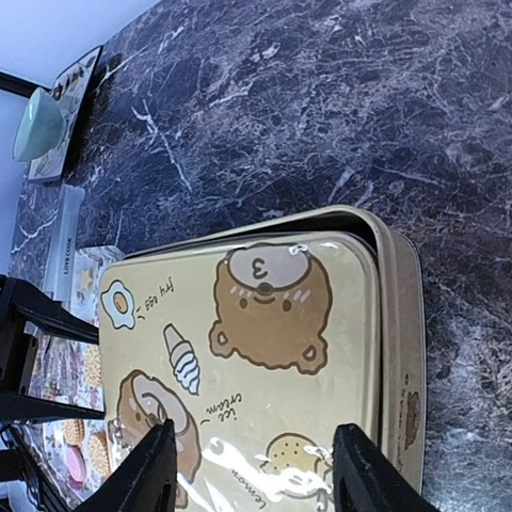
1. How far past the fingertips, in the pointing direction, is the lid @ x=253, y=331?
Roughly 2.2 in
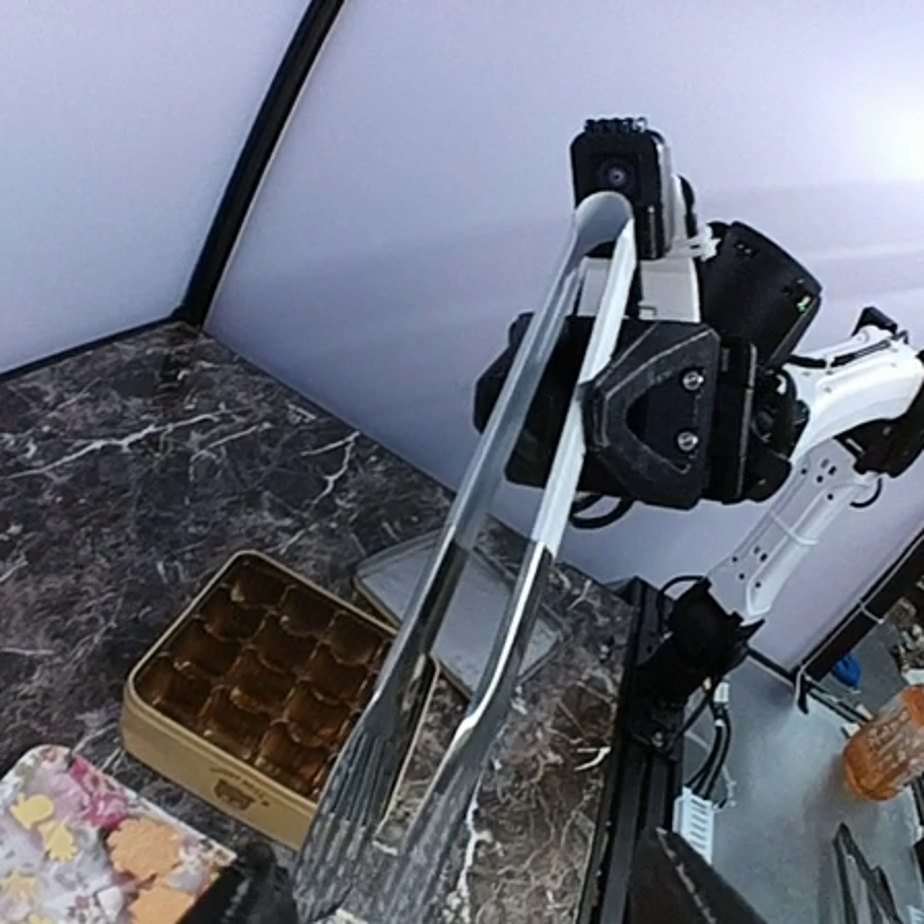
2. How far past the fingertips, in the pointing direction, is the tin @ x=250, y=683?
Roughly 11.6 in
